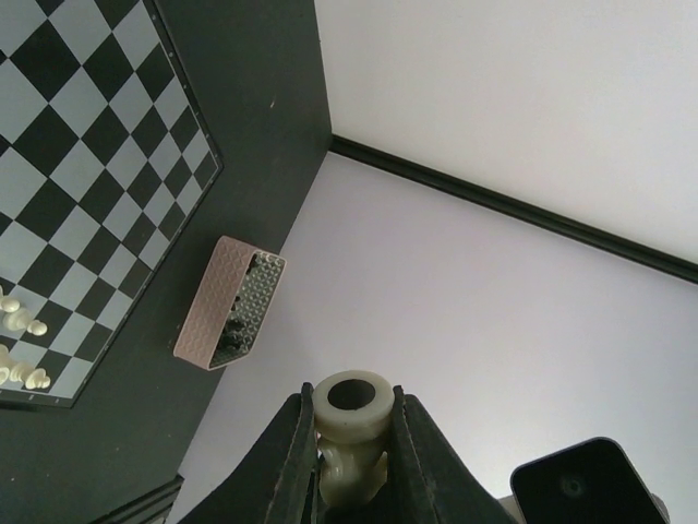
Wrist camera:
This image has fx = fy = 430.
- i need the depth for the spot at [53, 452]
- 39.3 cm.
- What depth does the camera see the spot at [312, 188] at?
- 91.5 cm.
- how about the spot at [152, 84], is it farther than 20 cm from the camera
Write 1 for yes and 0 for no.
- 1
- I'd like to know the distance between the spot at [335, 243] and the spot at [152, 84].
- 58.6 cm.
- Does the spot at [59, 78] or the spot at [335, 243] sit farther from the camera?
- The spot at [335, 243].
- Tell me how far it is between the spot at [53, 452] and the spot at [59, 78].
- 33.7 cm.
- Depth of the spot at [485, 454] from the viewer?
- 77.3 cm.
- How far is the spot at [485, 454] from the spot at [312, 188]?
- 62.1 cm.
